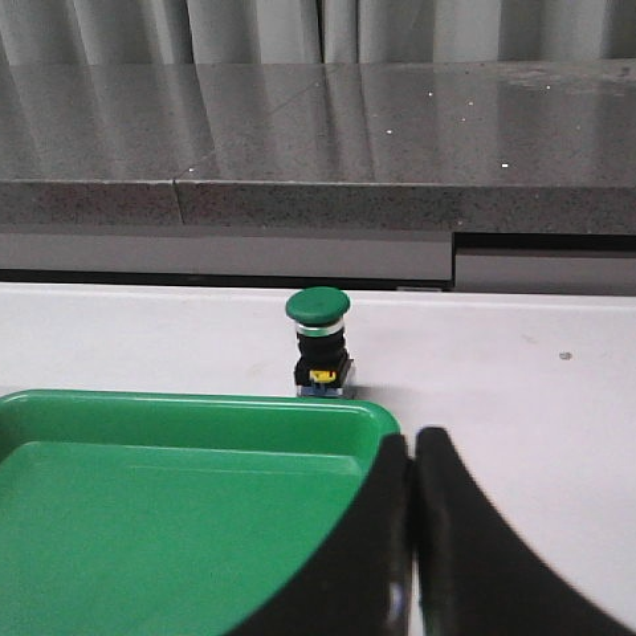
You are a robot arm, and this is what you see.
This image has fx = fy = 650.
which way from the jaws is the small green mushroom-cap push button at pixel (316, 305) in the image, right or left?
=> left
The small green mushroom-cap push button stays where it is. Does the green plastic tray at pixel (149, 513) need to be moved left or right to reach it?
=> right
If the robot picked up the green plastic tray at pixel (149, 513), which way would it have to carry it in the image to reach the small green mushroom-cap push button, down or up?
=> up
